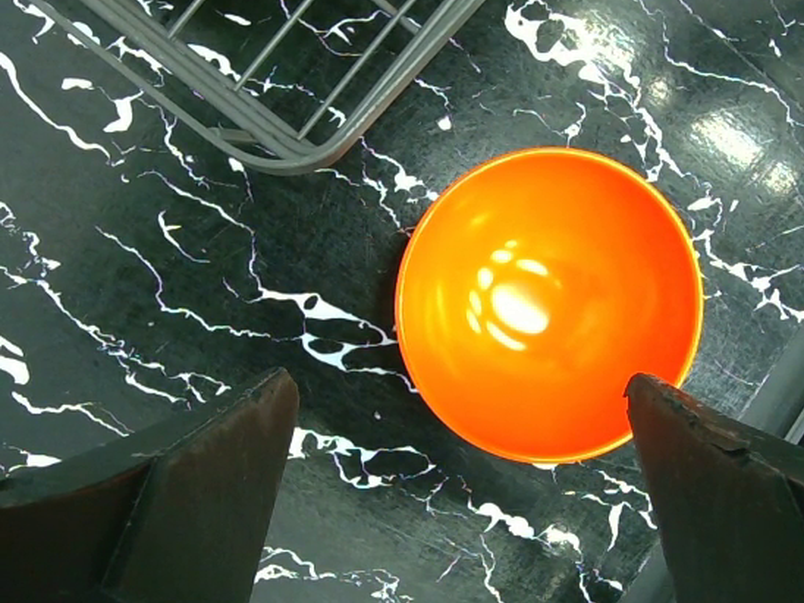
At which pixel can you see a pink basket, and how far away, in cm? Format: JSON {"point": null, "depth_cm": null}
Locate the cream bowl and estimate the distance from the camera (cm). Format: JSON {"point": null, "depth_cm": null}
